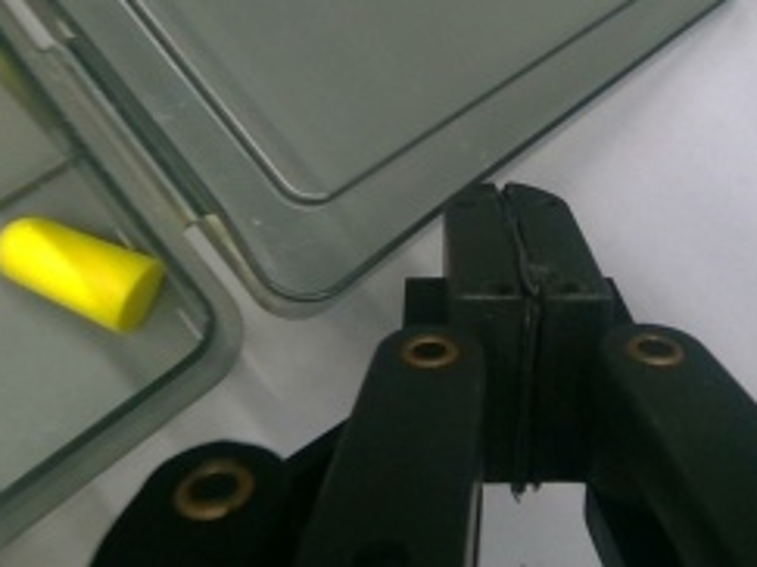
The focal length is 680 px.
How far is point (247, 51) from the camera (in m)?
0.130
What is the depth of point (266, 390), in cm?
11.5
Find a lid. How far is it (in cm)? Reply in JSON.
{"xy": [338, 1], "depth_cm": 13.8}
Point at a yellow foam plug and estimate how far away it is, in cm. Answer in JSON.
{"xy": [91, 275], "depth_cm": 10.3}
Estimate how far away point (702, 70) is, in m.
0.153
